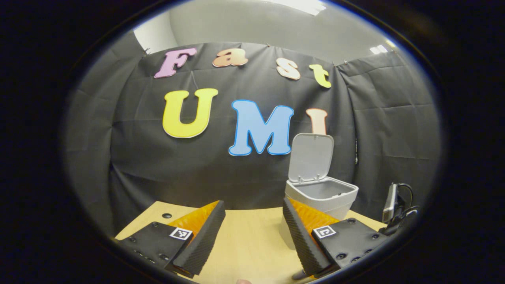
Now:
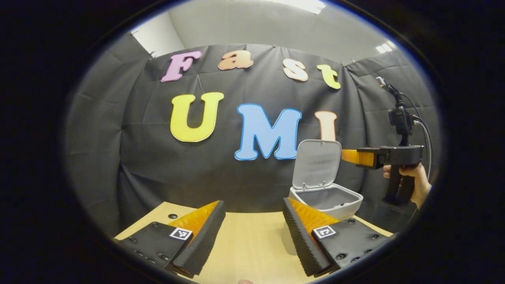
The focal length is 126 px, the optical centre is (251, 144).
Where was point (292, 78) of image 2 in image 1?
[285, 77]
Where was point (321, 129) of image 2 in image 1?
[312, 125]
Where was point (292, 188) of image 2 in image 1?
[289, 181]
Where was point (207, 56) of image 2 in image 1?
[202, 54]
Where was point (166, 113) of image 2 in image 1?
[158, 109]
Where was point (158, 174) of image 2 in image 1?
[150, 171]
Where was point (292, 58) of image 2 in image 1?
[285, 58]
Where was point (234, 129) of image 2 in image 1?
[228, 125]
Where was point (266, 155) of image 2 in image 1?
[259, 151]
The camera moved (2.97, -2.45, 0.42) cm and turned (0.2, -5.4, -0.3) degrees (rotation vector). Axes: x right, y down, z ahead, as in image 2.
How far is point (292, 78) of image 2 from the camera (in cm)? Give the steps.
In image 1: (285, 77)
Lens distortion: too large to triangulate
Estimated depth ≈ 73.5 cm
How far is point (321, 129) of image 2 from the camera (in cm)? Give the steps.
In image 1: (312, 125)
Lens distortion: too large to triangulate
Estimated depth ≈ 73.3 cm
